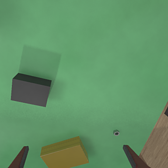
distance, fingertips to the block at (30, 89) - 13.3 cm
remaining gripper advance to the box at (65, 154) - 11.6 cm
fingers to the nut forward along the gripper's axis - 13.6 cm
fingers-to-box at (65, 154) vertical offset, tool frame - 16.3 cm down
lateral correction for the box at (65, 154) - Left
